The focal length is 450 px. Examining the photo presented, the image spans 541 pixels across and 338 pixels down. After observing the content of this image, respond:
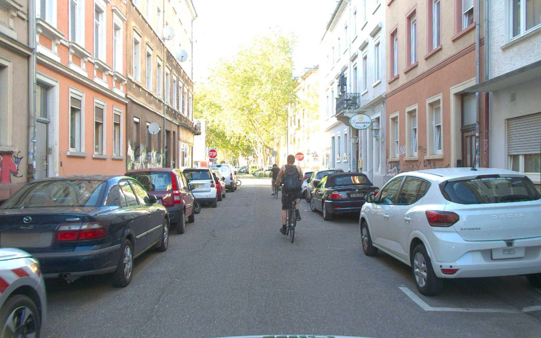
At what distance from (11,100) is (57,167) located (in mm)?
3000

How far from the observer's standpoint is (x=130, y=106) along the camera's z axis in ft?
69.7

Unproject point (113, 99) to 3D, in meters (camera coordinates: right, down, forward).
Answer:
(-6.65, -2.62, 18.73)

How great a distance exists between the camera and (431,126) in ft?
51.5

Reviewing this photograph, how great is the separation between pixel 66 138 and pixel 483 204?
41.5 feet

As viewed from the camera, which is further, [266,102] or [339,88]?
[266,102]

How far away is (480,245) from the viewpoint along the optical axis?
5.24 metres

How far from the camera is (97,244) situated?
527cm

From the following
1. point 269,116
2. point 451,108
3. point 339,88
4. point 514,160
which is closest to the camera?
point 514,160

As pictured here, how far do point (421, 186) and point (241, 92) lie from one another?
204 feet

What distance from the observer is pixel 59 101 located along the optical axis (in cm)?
1360

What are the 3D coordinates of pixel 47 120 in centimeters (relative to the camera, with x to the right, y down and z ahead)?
(-657, -127, 1317)

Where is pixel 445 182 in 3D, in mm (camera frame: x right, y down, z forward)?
(2146, 194, 5742)

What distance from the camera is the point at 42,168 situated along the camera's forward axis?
42.7 feet

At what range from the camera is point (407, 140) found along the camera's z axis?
1794 cm

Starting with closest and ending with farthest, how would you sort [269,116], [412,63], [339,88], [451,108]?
[451,108] < [412,63] < [339,88] < [269,116]

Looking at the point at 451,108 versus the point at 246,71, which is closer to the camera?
the point at 451,108

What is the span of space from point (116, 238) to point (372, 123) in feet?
66.4

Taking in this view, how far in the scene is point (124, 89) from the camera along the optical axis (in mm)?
20412

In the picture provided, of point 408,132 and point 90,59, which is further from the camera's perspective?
point 408,132

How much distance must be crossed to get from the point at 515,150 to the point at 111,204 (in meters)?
9.03

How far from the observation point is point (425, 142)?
52.7 ft

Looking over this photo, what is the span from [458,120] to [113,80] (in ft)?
43.9
